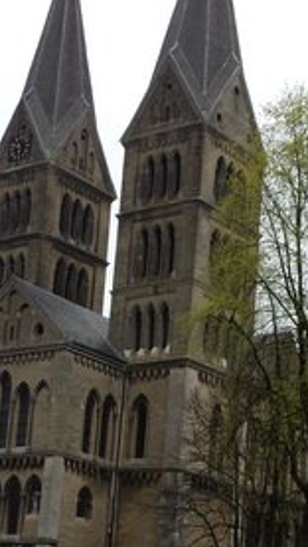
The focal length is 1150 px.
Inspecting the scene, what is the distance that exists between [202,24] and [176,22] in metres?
2.05

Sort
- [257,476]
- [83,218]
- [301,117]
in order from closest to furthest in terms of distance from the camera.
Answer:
1. [301,117]
2. [257,476]
3. [83,218]

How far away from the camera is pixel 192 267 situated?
55.1 m

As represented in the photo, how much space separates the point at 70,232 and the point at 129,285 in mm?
9725

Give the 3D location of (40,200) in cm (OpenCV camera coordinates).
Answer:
(-623, -397, 6463)

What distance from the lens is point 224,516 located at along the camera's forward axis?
146 ft

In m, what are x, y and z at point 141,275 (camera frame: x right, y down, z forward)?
(-0.63, 0.11, 57.55)

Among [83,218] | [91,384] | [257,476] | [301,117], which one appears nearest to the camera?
[301,117]

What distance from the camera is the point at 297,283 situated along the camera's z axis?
3183 cm

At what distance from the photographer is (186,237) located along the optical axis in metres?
56.1

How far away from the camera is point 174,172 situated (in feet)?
193

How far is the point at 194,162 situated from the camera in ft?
189

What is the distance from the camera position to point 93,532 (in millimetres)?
51728

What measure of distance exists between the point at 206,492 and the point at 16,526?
28.4 ft

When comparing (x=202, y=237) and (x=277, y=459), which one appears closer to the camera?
(x=277, y=459)

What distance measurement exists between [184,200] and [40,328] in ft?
31.4

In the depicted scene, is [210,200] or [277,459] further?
[210,200]

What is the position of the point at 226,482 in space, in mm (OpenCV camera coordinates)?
(2742, 7968, 43460)

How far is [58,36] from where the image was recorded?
7171 centimetres

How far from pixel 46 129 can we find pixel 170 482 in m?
24.6

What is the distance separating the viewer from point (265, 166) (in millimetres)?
32785

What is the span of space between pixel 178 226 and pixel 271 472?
21.6 m

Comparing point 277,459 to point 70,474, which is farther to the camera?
point 70,474
